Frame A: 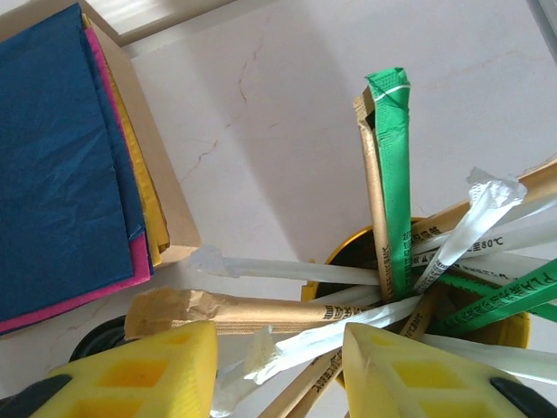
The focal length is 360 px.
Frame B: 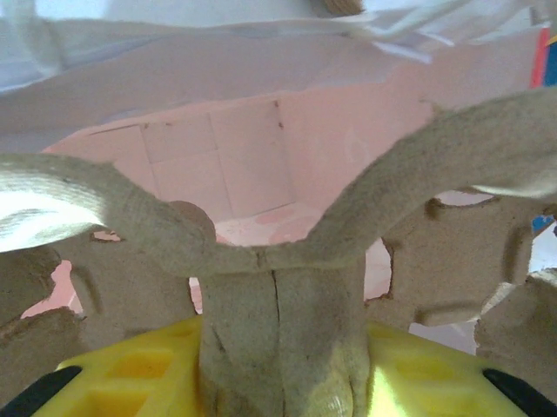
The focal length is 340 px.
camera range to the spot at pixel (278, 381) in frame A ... 27.7cm
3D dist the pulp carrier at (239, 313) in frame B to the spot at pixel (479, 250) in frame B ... 6.7cm
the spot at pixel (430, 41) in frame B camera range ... 32.0cm
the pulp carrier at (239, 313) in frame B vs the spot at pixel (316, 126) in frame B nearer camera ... the pulp carrier at (239, 313) in frame B
